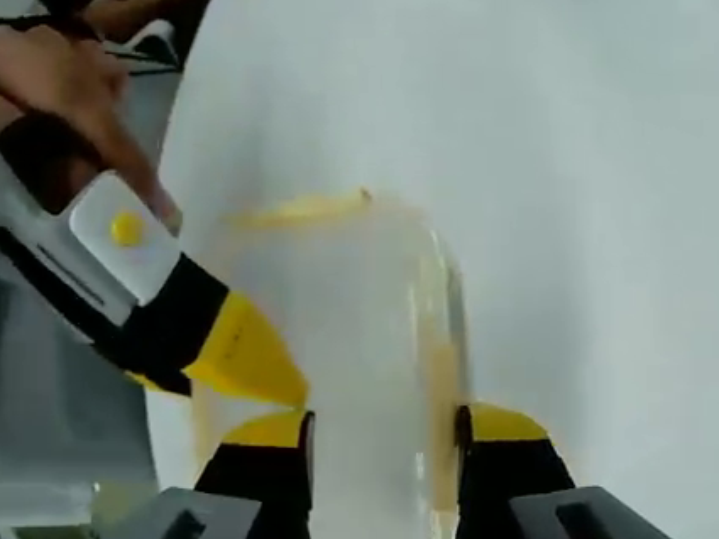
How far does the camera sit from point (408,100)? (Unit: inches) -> 8.6 inches
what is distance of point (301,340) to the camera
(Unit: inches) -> 8.5 inches
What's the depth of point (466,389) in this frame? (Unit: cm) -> 17.7 centimeters
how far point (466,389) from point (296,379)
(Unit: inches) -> 4.1 inches
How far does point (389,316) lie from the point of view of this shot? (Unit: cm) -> 20.0 centimeters
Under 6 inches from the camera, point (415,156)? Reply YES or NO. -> NO
